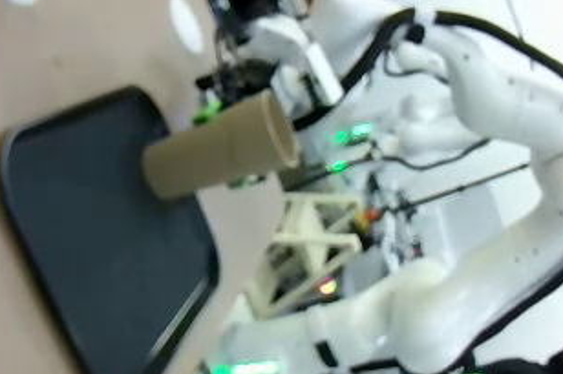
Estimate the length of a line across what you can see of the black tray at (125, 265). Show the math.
Physical size ≈ 26.1 cm
Opposite edges: (62, 114), (167, 361)
Size in the image = sqrt((167 - 62)^2 + (361 - 114)^2) = 268 px
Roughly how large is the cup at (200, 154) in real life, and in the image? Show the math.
Physical size ≈ 17.1 cm
Opposite edges: (145, 173), (291, 124)
Size in the image = sqrt((291 - 145)^2 + (173 - 124)^2) = 154 px
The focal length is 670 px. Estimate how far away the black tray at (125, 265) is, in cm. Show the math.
Depth = focal length * physical size / size in the image = 670 * 26.1 / 268 = 65.2 cm
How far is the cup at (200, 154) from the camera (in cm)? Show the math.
Depth = focal length * physical size / size in the image = 670 * 17.1 / 154 = 74.4 cm
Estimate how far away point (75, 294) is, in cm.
55.6
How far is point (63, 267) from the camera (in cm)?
55.1
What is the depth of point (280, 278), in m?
2.503
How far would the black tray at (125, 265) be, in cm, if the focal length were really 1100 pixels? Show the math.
Depth = focal length * physical size / size in the image = 1100 * 26.1 / 268 = 107.1 cm
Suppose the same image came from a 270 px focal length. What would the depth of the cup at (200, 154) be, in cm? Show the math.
Depth = focal length * physical size / size in the image = 270 * 17.1 / 154 = 30.0 cm
